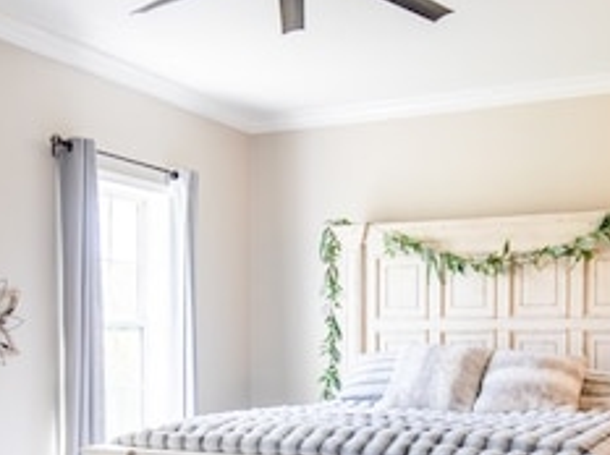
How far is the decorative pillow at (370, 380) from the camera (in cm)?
508.6
